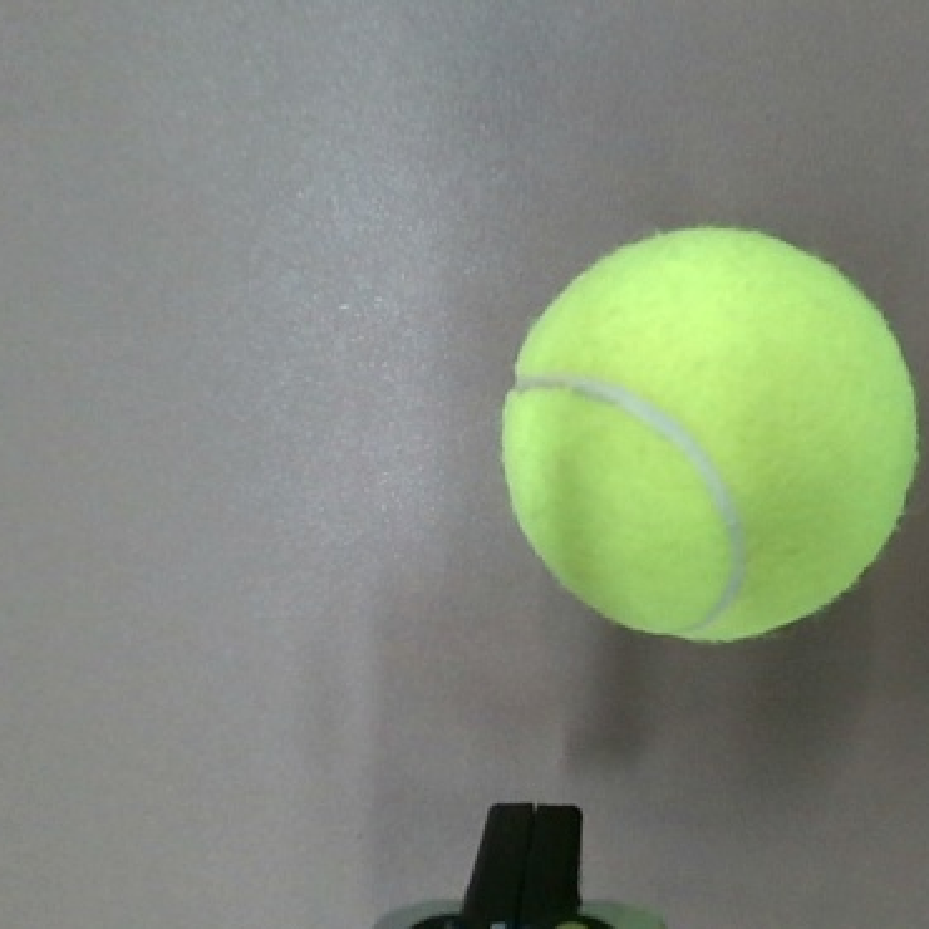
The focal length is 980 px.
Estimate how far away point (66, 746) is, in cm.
18.0
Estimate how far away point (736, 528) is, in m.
0.123
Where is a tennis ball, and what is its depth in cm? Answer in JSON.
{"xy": [711, 433], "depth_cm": 11.9}
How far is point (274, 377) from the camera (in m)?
0.171
